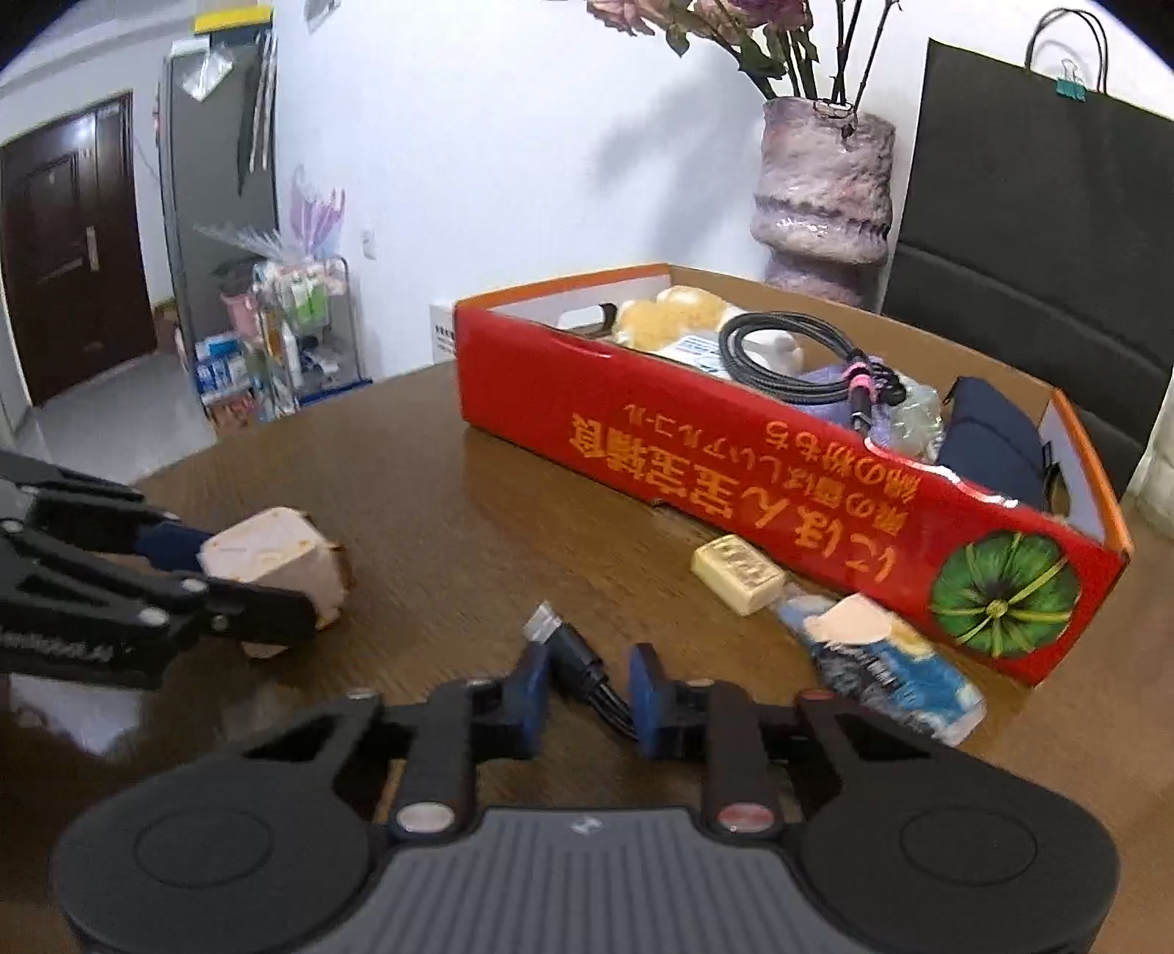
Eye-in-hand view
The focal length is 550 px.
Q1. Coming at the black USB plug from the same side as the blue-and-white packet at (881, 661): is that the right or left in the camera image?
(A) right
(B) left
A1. (A)

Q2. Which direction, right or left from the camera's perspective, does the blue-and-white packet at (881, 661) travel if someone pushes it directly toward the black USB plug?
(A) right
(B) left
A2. (B)

